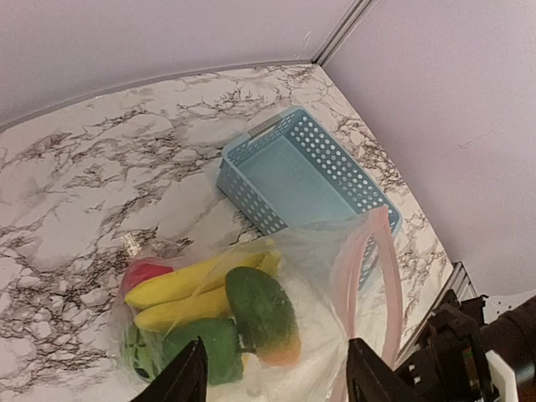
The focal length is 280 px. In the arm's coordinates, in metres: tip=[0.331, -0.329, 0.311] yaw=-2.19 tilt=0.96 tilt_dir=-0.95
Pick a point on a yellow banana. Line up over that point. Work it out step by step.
Yellow banana: at (166, 314)
Where the gripper would land: (183, 337)
Gap right in the image ~ -0.031 m
Gap up in the image ~ 0.022 m
Image right, in the arm's axes = (cos(yaw), sin(yaw)) = (cos(-2.19), sin(-2.19)) = (-0.580, -0.814)
Image up, in the arm's axes = (-sin(yaw), cos(yaw)) = (0.814, -0.580)
Move = gap right * image right + gap up * image up = -0.031 * (-0.580, -0.814) + 0.022 * (0.814, -0.580) = (0.036, 0.012) m
Goal = tip + move = (0.331, -0.329) + (0.036, 0.012) = (0.367, -0.317) m
Distance to move = sqrt(0.036**2 + 0.012**2) = 0.038 m
Lined up before moving (within 0.02 m)? 0.038 >= 0.02, so no
